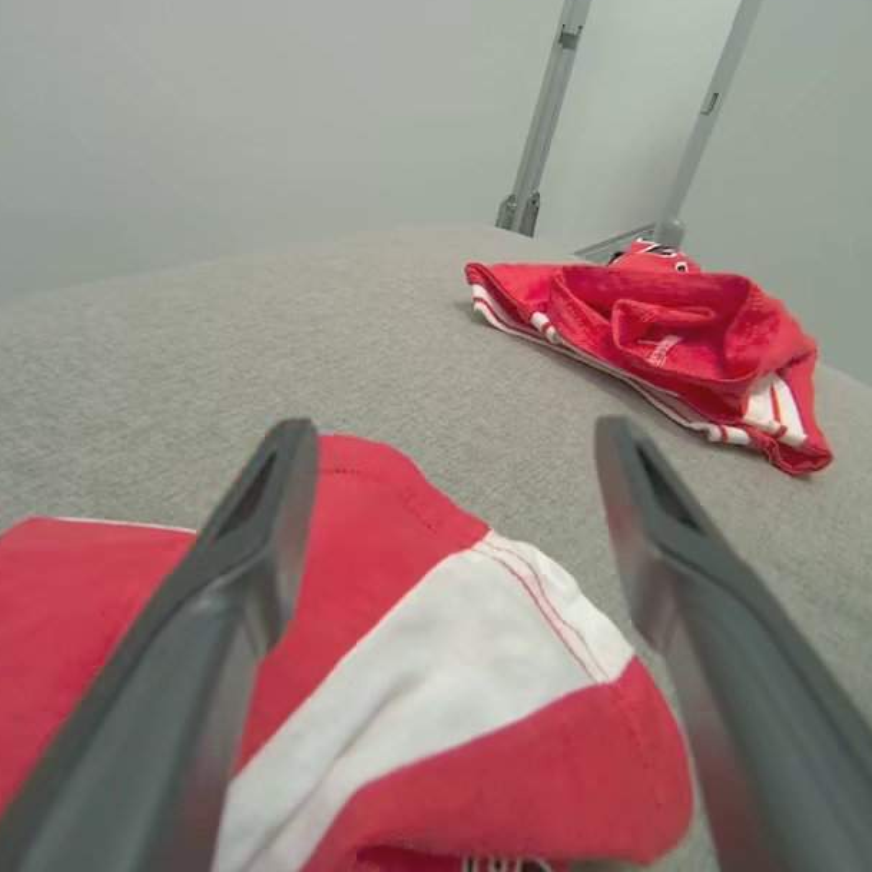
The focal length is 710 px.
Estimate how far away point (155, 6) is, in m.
0.61
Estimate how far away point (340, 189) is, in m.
0.89
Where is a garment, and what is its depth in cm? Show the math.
Location: (672, 325)
Edges: (636, 386), (698, 268)
Size in pixels = sqrt((698 - 636)^2 + (386 - 268)^2) = 133 px
Physical size ≈ 6.6 cm
Depth = focal length * physical size / size in pixels = 710 * 6.6 / 133 = 35.2 cm
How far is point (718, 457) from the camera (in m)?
0.32
